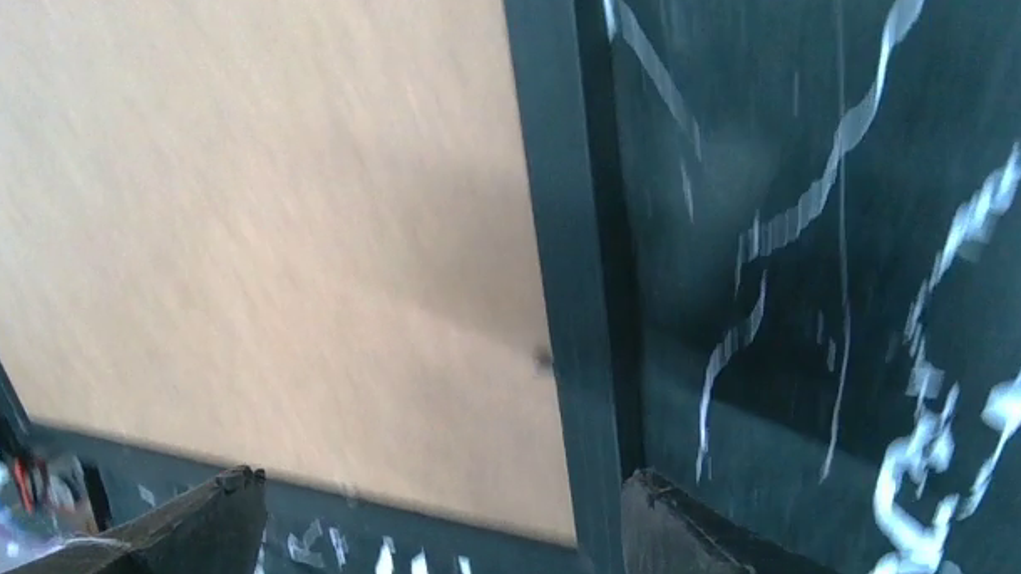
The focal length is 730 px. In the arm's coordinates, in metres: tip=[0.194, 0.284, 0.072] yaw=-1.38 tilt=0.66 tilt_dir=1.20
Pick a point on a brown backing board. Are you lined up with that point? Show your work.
Brown backing board: pixel (215, 168)
Where the gripper would land, going straight down: (545, 386)
Gap right in the image ~ -0.106 m
Gap up in the image ~ 0.041 m
Image right, in the arm's axes = (cos(yaw), sin(yaw)) = (cos(-1.38), sin(-1.38)) = (0.190, -0.982)
Image up, in the arm's axes = (-sin(yaw), cos(yaw)) = (0.982, 0.190)
Move = gap right * image right + gap up * image up = -0.106 * (0.190, -0.982) + 0.041 * (0.982, 0.190) = (0.020, 0.112) m
Goal = tip + move = (0.194, 0.284) + (0.020, 0.112) = (0.214, 0.396) m
Length of the move = sqrt(0.020**2 + 0.112**2) = 0.114 m
Lined up (within 0.02 m)? 0.114 >= 0.02, so no
